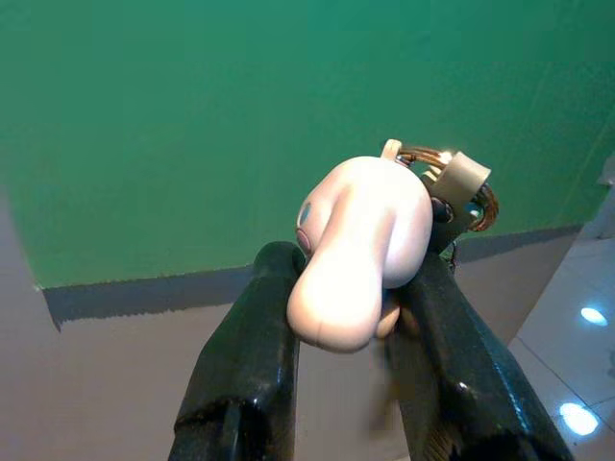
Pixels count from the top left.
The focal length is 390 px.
Would you say the surface at 465,164 sits under 0.14 m away from the camera? Answer yes or no. -> Yes.
Would you say the keys seen at 360,245 sits under 0.1 m away from the camera? Answer yes or no. -> Yes.
Would you say the surface at 65,256 sits under 0.7 m away from the camera? Answer yes or no. -> Yes.
Would you say the surface at 103,106 sits under 0.5 m away from the camera? Answer yes or no. -> Yes.
